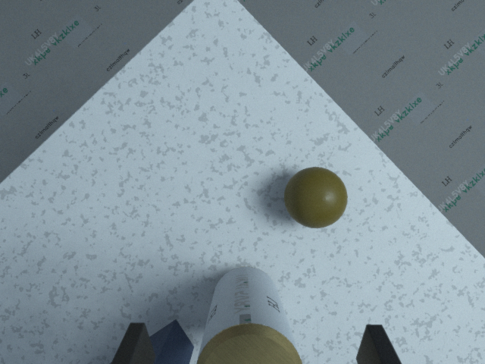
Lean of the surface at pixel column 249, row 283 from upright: 0°
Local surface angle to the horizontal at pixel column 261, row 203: 0°
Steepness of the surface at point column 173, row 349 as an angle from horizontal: 90°
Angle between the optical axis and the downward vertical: 1°
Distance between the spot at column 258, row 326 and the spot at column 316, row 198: 11cm
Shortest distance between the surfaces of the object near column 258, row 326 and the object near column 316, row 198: 6cm
